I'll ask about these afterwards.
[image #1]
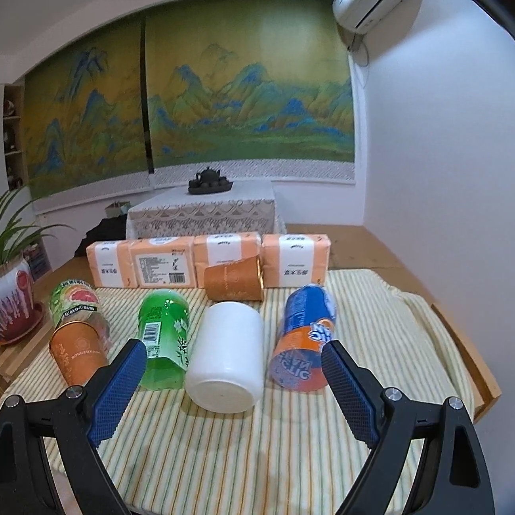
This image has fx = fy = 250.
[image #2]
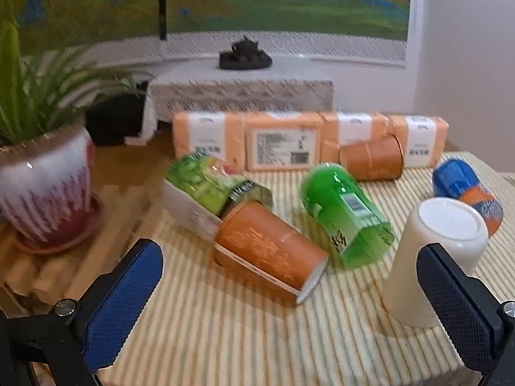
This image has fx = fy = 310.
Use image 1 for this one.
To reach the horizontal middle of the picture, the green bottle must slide right.
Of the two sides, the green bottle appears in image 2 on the right.
